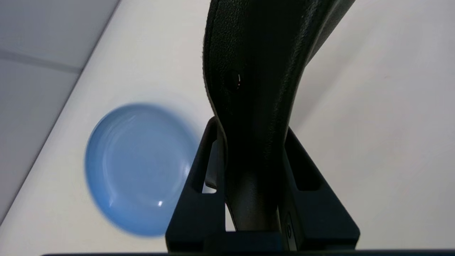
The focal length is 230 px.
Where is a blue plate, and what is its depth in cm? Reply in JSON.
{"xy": [143, 145], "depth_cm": 35.4}
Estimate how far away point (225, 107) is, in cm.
8.3
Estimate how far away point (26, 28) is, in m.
0.287
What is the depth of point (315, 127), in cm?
30.0
